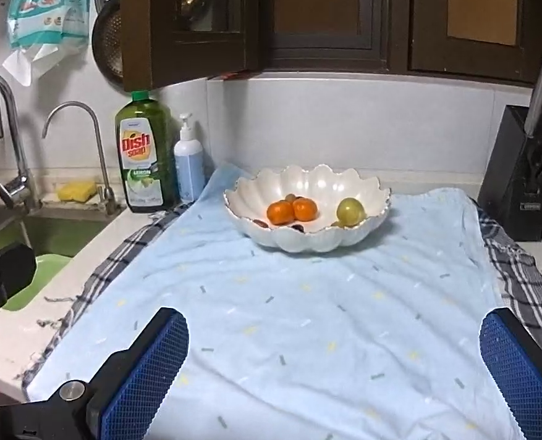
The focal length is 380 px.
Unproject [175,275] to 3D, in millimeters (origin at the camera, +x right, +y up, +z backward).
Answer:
(-144, -83, -557)

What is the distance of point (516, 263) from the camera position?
0.514m

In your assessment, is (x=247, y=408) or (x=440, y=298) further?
(x=440, y=298)

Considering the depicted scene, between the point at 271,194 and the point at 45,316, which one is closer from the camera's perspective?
the point at 45,316

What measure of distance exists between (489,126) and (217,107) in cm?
57.2

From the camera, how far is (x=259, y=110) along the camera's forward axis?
2.482ft

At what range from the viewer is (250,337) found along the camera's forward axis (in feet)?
1.426

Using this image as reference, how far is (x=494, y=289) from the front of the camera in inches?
18.01

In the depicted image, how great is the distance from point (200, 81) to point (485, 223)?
63.5cm

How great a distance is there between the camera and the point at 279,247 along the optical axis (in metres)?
0.579

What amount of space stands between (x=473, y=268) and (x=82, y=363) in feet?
1.808

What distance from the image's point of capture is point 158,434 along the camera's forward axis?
1.030 feet

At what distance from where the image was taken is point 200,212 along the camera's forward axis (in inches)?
29.48

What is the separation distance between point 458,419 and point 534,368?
27.2 centimetres

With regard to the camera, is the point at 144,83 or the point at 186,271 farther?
the point at 186,271

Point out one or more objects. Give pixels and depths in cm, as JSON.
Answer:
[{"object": "tangerines", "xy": [285, 212], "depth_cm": 66.3}, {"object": "knife block", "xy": [521, 174], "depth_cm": 53.5}, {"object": "green fruit", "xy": [349, 210], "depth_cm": 63.8}]

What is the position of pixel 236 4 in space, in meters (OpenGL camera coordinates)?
(-0.079, 0.403, -0.638)

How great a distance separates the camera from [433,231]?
0.628m
